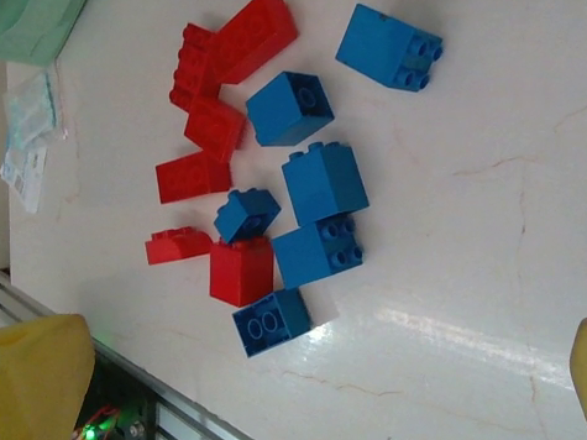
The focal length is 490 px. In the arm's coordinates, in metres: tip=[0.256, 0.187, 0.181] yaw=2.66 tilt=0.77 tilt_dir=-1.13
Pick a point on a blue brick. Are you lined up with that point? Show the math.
Blue brick: at (383, 48)
Spot straight below the gripper: (549, 230)
Offset right in the image ~ -0.071 m
Offset up in the image ~ 0.088 m
Image right, in the arm's axes = (cos(yaw), sin(yaw)) = (cos(2.66), sin(2.66)) = (-0.886, 0.463)
Image up, in the arm's axes = (-sin(yaw), cos(yaw)) = (-0.463, -0.886)
Move = offset right * image right + offset up * image up = -0.071 * (-0.886, 0.463) + 0.088 * (-0.463, -0.886) = (0.022, -0.111) m
Goal = tip + move = (0.256, 0.187) + (0.022, -0.111) = (0.278, 0.076) m
Distance to move = sqrt(0.022**2 + (-0.111)**2) = 0.113 m
Lined up (within 0.02 m)? 0.113 >= 0.02, so no
